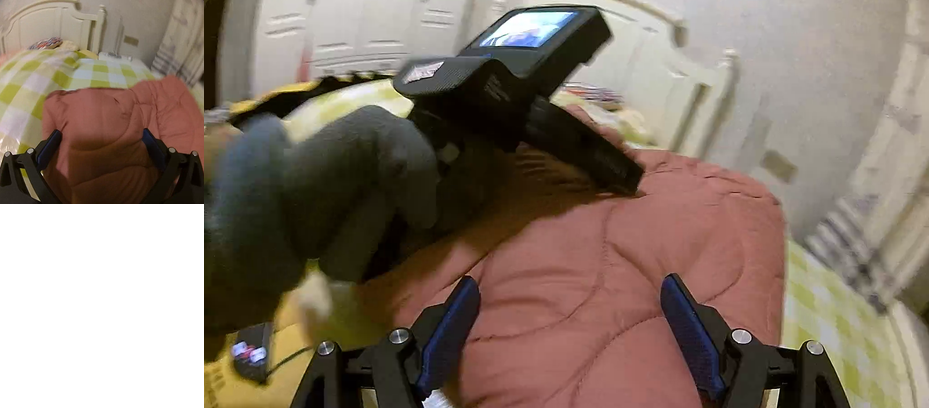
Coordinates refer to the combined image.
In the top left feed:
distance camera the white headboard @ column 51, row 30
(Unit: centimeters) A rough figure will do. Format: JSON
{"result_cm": 75}
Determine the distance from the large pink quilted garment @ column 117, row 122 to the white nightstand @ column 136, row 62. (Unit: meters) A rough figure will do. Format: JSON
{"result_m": 1.01}
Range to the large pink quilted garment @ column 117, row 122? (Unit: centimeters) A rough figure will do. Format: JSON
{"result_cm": 11}
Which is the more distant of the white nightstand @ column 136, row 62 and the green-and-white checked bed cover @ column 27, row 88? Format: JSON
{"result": "white nightstand"}
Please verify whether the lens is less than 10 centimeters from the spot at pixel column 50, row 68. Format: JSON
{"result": false}
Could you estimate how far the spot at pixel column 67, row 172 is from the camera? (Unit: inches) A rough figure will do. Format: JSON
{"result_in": 3}
